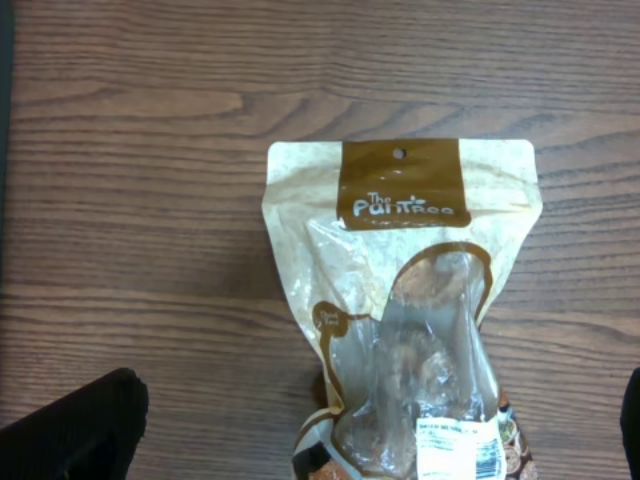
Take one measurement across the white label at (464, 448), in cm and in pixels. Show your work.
True size: about 4.5 cm
Endpoints: (418, 448), (502, 448)
Apparent size = 502 - 418 = 84 px
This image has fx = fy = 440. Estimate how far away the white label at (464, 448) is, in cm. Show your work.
Distance = focal length * true size / apparent size = 440 * 4.5 / 84 = 23.6 cm
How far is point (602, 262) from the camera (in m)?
0.259
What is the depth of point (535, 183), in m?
0.252
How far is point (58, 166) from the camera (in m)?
0.259
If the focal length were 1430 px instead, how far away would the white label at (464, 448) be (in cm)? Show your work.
Distance = focal length * true size / apparent size = 1430 * 4.5 / 84 = 76.6 cm
